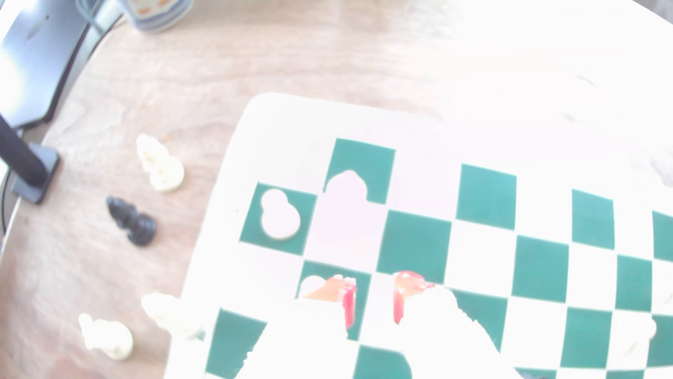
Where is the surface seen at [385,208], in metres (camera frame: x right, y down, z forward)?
(0.017, 0.006, 0.239)

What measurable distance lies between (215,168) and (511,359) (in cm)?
20.3

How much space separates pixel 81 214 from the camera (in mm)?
238

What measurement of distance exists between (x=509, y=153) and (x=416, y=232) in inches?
3.19

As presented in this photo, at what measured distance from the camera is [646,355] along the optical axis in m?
0.193

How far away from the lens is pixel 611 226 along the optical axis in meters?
0.232

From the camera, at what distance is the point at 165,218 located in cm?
23.7

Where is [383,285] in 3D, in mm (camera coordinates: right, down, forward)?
(16, 45, 221)

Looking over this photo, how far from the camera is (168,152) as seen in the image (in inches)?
10.07

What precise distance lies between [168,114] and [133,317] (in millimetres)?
139

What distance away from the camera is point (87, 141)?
0.261 m

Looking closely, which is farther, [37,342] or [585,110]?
[585,110]

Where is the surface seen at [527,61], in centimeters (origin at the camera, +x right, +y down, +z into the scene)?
(13.1, -10.3, 28.8)

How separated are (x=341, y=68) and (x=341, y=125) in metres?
0.047

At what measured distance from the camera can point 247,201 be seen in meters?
0.241

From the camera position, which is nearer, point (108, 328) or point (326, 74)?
point (108, 328)

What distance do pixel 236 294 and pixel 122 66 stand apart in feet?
0.710

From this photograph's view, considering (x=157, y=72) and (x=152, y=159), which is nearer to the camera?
(x=152, y=159)

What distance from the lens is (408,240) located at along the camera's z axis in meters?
0.231

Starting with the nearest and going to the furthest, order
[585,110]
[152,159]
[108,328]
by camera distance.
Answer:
[108,328] < [152,159] < [585,110]

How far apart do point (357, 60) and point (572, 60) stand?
0.175 metres

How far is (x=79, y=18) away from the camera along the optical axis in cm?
31.9

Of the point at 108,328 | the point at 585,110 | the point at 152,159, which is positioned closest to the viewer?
the point at 108,328
